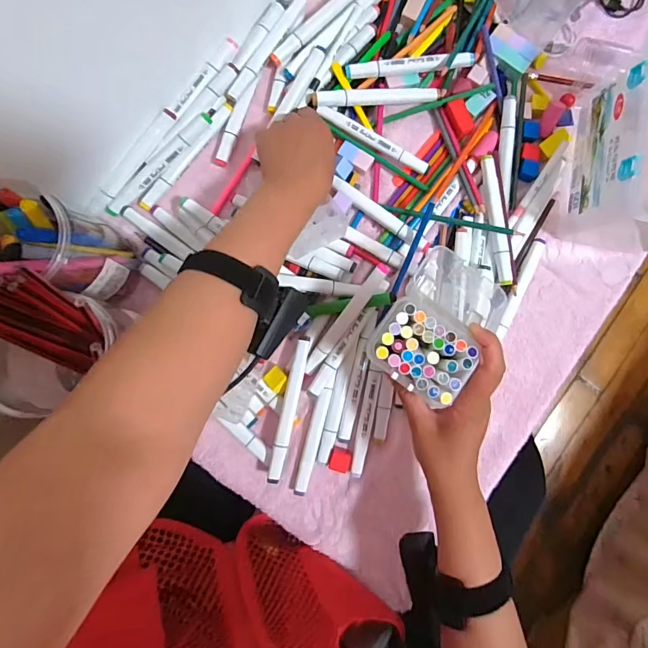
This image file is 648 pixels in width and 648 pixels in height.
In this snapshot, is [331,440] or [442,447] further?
[331,440]

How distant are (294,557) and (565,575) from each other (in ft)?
2.657

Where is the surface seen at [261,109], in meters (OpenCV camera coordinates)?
(-0.073, -0.265, 0.494)

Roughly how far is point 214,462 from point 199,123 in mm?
374

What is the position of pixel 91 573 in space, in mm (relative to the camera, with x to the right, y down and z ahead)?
(-109, 118, 234)

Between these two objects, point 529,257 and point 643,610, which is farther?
point 643,610

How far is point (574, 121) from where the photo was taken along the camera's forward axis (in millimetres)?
449

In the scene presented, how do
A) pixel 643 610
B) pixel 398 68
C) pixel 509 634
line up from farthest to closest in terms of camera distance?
pixel 643 610
pixel 398 68
pixel 509 634

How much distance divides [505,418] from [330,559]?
9.74 inches

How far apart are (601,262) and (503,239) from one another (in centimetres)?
14.1

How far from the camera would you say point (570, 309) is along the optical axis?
47.7 centimetres

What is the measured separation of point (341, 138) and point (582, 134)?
28.4 centimetres

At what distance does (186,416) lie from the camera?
12.00 inches

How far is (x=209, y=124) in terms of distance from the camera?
0.474 m

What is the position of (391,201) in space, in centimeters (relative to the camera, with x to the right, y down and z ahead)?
(8.4, -15.0, 48.1)

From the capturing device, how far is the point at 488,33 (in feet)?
1.470

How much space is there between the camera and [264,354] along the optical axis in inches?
15.32

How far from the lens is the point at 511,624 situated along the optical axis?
14.12 inches

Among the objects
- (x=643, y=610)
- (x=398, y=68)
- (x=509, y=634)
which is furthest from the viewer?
(x=643, y=610)

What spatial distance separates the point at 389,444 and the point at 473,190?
309 mm

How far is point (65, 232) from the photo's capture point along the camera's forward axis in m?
0.367

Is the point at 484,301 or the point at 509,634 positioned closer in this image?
the point at 509,634

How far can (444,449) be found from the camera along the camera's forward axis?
36.5 cm
